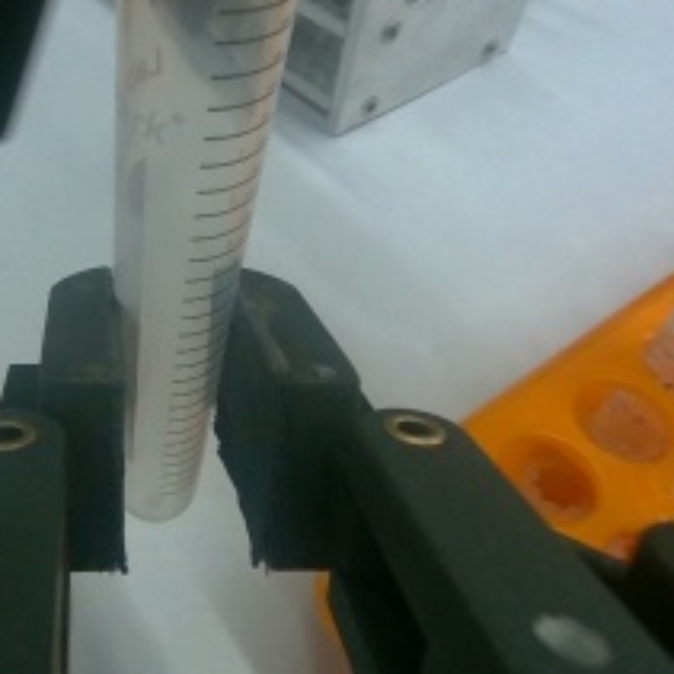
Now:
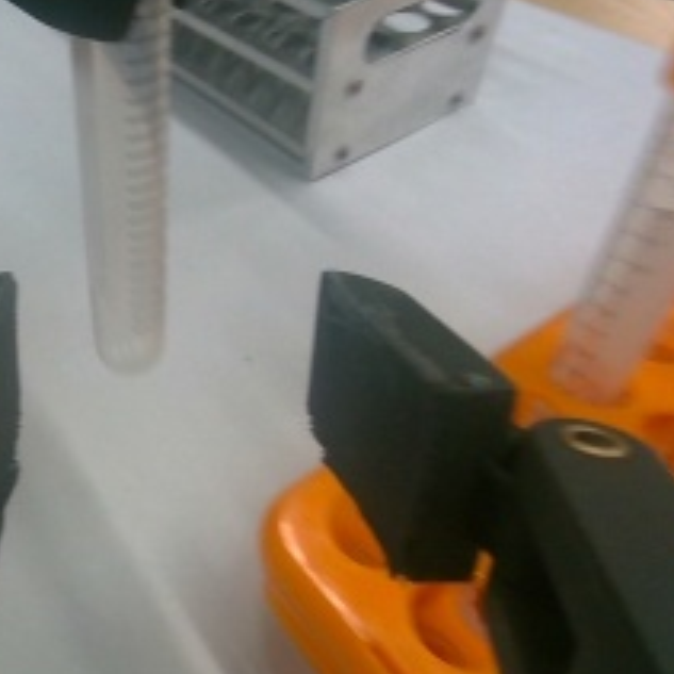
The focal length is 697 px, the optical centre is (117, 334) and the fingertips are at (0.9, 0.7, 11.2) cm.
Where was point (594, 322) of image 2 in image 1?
out of view
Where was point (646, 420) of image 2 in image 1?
out of view
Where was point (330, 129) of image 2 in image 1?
[361, 78]
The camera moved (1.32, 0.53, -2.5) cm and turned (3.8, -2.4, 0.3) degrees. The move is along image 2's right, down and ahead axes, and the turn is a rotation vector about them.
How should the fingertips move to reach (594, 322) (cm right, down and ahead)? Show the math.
In image 1: out of view, so can't triangulate
Depth ≈ 14.6 cm
Right of the camera = (x − centre x) × depth / focal length = (594 − 117) × 14.6 / 697 = 10.0 cm
Down from the camera = (y − centre y) × depth / focal length = (322 − 334) × 14.6 / 697 = -0.3 cm
From the fingertips = (right, down, depth) − fingertips = (10.0, -0.3, 14.6) − (0.9, 0.7, 11.2) = (9.1, -1.0, 3.4) cm
Would closing now pinch that exact spot? no
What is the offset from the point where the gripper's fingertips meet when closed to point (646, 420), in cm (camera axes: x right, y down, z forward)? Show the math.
In image 1: out of view, so can't triangulate
Depth ≈ 15.3 cm
Right of the camera ≈ 11.8 cm
Down from the camera ≈ 1.9 cm
From the fingertips = (right, down, depth) − fingertips = (11.8, 1.9, 15.3) − (0.9, 0.7, 11.2) = (10.9, 1.2, 4.1) cm
Would closing now pinch that exact spot? no
